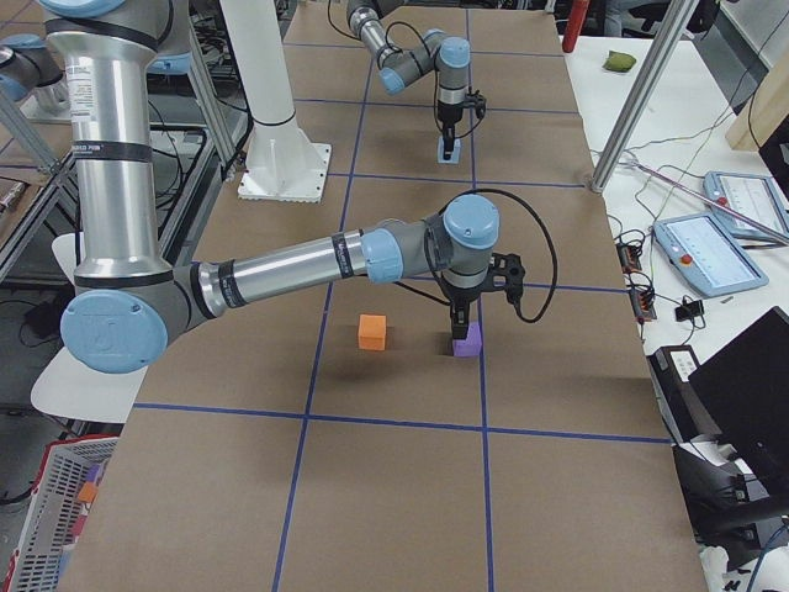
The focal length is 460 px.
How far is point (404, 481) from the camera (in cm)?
94.1
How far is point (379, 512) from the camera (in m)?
0.909
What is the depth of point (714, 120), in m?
1.780
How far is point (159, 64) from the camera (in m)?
0.649
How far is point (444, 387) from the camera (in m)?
1.059
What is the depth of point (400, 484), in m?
0.936
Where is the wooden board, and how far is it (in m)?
(764, 111), 1.597 m
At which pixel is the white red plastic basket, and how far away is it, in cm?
(70, 472), 166.2 cm
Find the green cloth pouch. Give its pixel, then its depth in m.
(617, 61), 2.018 m
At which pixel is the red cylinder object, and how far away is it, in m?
(577, 17), 1.993 m
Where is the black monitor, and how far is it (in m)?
(744, 387), 0.869 m
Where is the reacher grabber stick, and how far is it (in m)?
(629, 158), 1.680 m
